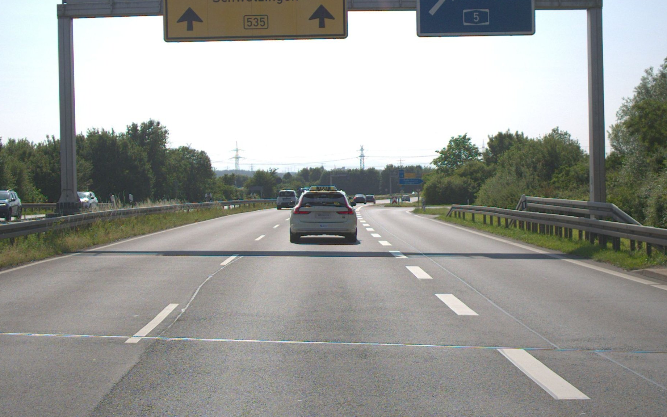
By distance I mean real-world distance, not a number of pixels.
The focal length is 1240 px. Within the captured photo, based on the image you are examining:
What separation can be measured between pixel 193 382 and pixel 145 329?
3.80 meters

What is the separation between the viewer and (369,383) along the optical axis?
384 inches

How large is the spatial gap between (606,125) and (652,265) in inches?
502

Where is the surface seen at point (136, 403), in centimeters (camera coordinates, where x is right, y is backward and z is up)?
(-138, -872, -136)

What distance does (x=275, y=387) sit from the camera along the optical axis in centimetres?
941

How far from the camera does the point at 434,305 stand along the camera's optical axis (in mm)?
16153

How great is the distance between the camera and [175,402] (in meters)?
8.75

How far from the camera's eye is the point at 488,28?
116ft

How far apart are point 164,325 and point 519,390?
216 inches

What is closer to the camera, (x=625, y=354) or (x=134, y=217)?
(x=625, y=354)

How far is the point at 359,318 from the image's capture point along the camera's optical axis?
14542mm

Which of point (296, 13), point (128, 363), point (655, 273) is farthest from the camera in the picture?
point (296, 13)

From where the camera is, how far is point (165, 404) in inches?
340

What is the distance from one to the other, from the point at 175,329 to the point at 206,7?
22961mm

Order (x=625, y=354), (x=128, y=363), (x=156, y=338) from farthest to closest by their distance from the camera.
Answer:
(x=156, y=338) > (x=625, y=354) > (x=128, y=363)

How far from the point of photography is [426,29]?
3496 cm

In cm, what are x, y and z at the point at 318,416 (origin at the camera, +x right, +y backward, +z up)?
(-10, -832, -139)

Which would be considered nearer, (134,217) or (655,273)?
(655,273)

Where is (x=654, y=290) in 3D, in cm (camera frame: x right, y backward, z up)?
(486, -1885, -124)

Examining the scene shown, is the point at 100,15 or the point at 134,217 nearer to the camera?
the point at 100,15

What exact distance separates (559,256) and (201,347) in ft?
56.6

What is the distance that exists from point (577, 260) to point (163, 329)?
48.6 feet

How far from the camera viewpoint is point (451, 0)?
116ft
